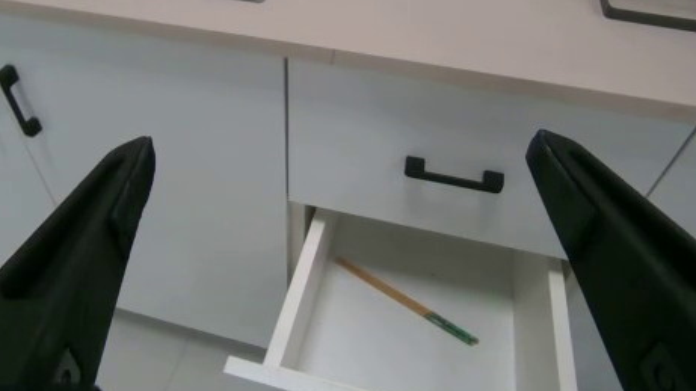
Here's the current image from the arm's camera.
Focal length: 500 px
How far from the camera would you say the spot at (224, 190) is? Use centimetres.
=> Approx. 63.4 cm.
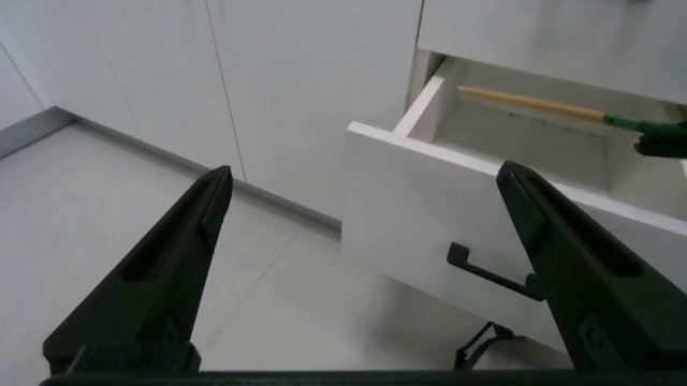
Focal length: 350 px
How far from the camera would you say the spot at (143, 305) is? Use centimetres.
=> Approx. 7.2 cm.
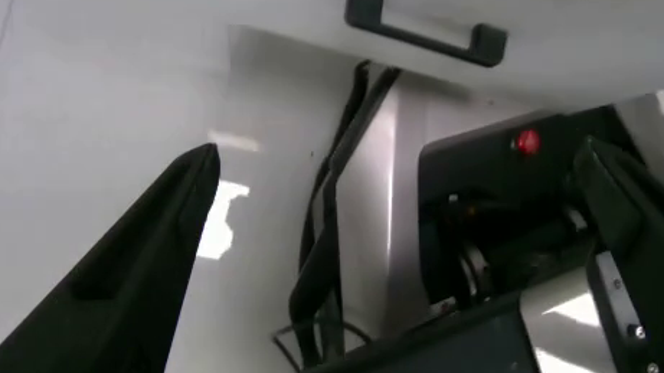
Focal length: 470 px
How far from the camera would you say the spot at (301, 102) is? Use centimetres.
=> Approx. 66.9 cm.
